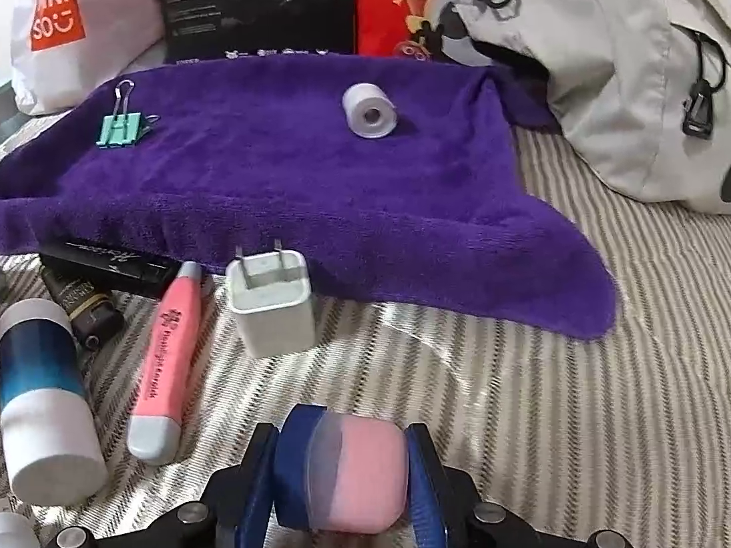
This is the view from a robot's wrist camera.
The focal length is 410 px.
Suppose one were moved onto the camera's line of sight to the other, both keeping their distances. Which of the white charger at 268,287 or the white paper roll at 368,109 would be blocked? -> the white paper roll
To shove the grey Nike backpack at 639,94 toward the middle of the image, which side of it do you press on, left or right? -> right
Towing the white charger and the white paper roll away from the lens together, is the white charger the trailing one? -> yes
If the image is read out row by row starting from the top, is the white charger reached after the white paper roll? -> yes
